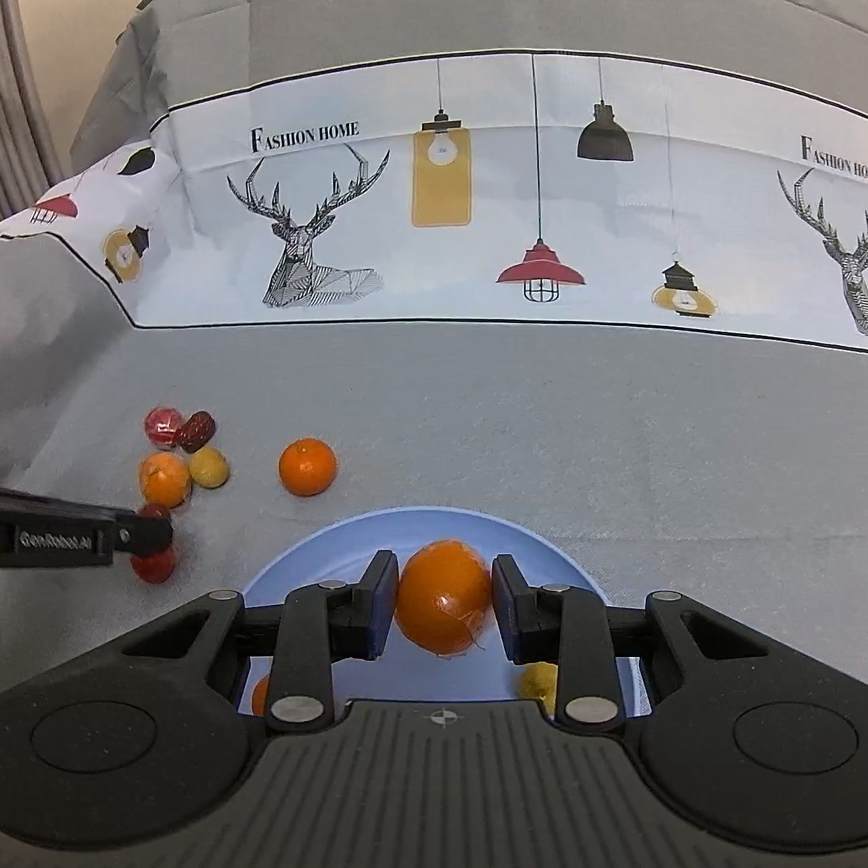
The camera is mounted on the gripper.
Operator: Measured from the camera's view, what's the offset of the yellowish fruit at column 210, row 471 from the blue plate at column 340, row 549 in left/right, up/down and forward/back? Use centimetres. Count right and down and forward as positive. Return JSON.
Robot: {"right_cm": -10.0, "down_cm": -3.9, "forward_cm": 4.7}
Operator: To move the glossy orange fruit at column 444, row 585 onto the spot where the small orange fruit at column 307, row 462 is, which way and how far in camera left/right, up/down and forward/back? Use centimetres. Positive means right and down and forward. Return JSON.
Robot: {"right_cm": -8.5, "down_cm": -3.0, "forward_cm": 16.4}
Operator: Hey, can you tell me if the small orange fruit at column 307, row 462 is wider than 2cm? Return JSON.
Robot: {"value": true}
